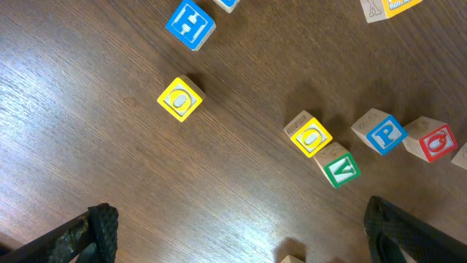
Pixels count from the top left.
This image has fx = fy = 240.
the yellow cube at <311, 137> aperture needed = 3.9 cm
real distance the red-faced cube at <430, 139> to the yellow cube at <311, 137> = 11.6 cm
